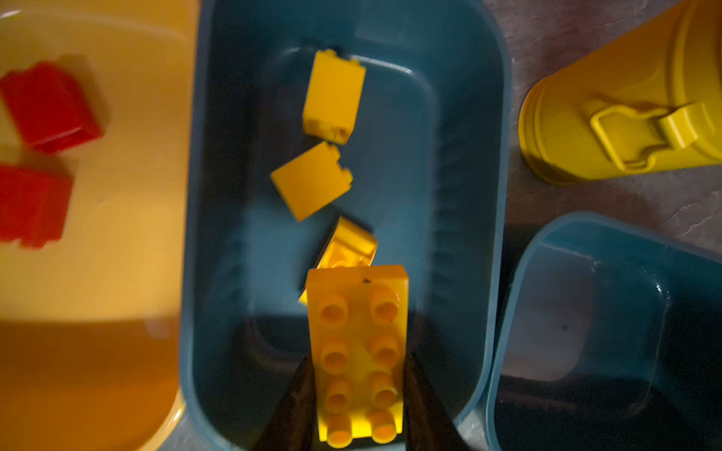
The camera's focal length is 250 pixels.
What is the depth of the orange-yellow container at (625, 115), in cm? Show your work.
Actual size ≈ 7.9 cm
Edge pixels: (616, 39), (634, 173)
Size in the image = √((634 - 616)² + (173 - 39)²) = 135 px
Distance = focal length × actual size / size in the image = 250 × 7.9 / 135 = 14.6 cm
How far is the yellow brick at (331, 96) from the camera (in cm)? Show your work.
Actual size ≈ 3.2 cm
Edge pixels: (307, 91), (359, 102)
Size in the image = √((359 - 307)² + (102 - 91)²) = 53 px
Distance = focal length × actual size / size in the image = 250 × 3.2 / 53 = 15.1 cm
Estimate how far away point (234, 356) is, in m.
0.158
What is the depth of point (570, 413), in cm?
23.0
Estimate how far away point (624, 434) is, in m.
0.223
